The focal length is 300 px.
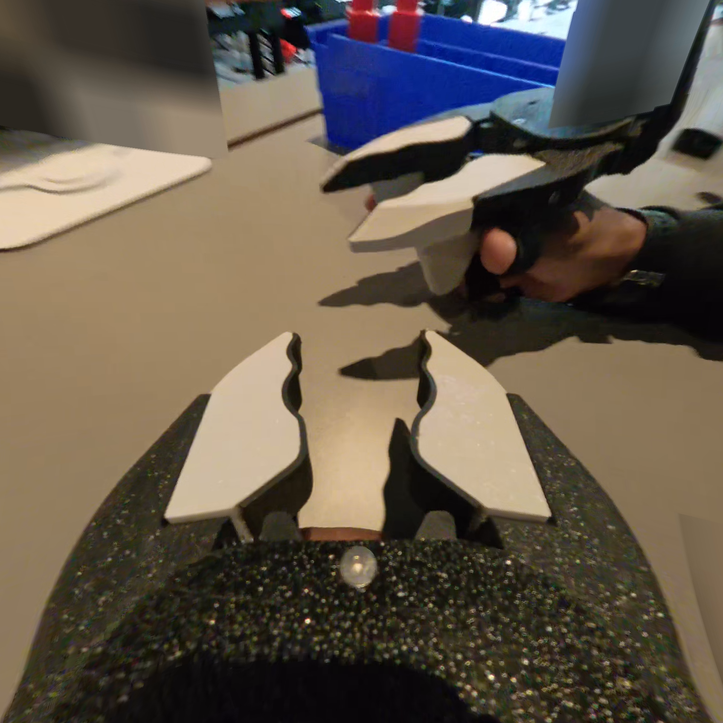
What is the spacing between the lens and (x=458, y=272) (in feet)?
0.56

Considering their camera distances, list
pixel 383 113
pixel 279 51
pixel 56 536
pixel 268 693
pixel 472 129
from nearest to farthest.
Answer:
pixel 268 693
pixel 56 536
pixel 472 129
pixel 383 113
pixel 279 51

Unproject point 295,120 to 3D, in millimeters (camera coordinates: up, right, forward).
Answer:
(360, -99, 454)

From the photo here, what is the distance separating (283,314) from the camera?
0.23 m

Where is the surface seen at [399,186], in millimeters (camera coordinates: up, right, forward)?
(110, 24, 190)

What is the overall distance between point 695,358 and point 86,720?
1.119ft

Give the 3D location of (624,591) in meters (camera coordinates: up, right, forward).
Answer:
(-0.039, 0.044, 0.051)

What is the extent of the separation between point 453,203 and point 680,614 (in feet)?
0.69

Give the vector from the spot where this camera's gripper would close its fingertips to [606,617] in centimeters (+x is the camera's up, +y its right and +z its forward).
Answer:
(-5.0, 3.9, -9.6)

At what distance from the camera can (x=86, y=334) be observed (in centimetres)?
21.2

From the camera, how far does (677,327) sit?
241mm

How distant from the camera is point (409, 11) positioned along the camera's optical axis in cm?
33.5

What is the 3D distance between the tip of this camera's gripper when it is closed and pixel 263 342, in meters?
0.10

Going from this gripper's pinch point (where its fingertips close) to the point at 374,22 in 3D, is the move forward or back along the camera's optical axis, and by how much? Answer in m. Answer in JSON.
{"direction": "forward", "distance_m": 0.179}

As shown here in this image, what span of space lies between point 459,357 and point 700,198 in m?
0.50

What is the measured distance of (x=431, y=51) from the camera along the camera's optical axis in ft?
1.43

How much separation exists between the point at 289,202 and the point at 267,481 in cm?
32.5

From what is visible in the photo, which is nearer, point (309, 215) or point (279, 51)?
point (309, 215)

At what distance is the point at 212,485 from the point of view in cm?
6.6

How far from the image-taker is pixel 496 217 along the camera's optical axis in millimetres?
138

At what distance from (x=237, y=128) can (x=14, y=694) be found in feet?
1.78

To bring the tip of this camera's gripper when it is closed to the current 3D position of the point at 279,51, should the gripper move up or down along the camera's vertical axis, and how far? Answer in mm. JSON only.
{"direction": "up", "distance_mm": 1937}

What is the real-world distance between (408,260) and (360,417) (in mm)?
160

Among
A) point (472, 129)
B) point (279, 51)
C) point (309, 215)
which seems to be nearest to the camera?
point (472, 129)

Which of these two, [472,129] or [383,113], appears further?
[383,113]

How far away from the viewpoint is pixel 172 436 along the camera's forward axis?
77mm
